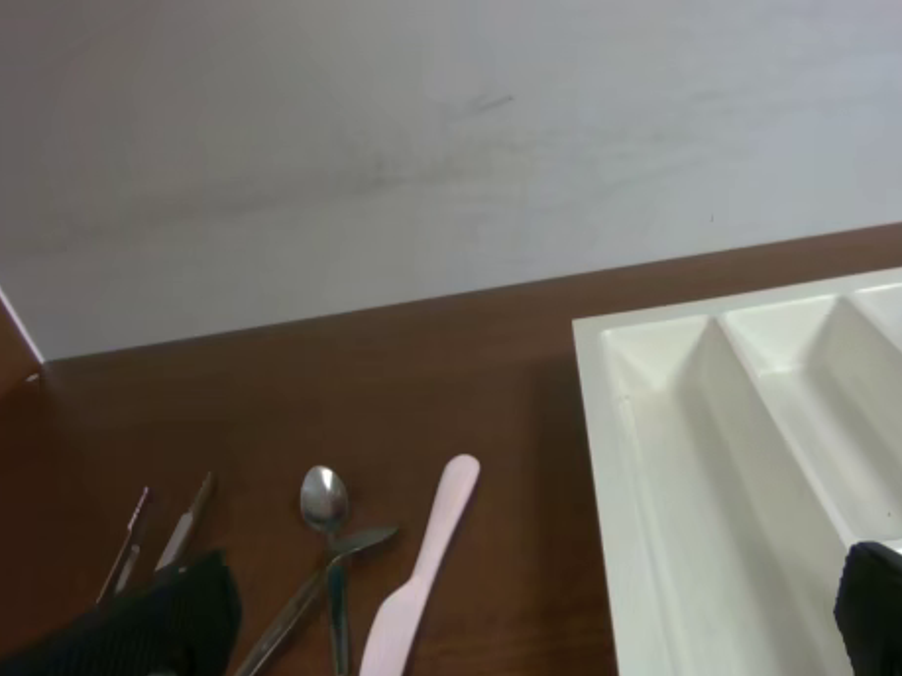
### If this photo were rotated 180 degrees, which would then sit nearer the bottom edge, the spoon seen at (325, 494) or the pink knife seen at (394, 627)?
The spoon.

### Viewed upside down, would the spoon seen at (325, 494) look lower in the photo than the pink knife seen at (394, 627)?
Yes.

